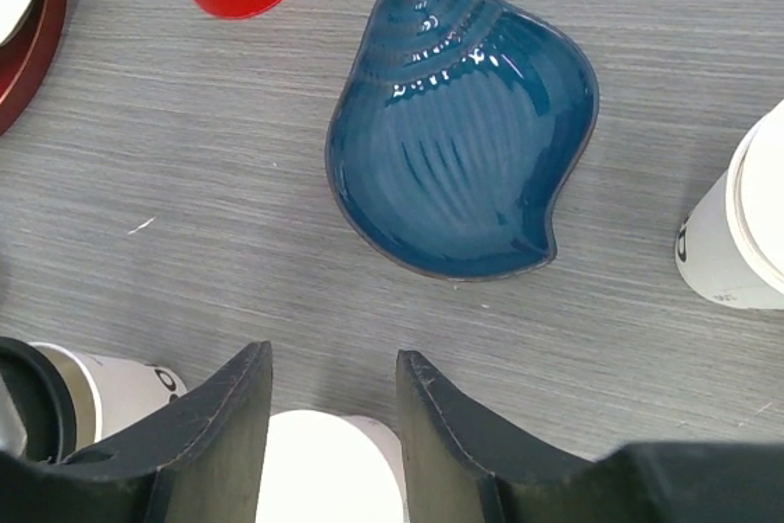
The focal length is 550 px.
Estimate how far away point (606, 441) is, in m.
0.309
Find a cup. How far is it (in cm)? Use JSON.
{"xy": [730, 242], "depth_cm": 21.3}
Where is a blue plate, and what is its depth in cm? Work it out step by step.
Location: (460, 128)
Opposite edges: (413, 269), (510, 5)
Span in pixels = sqrt((510 - 413)**2 + (269 - 5)**2) = 281 px
Physical span ~ 16.9 cm
Distance = focal length * physical span / span in pixels = 550 * 16.9 / 281 = 33.1 cm
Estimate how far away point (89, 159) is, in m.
0.427
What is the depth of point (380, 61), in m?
0.344
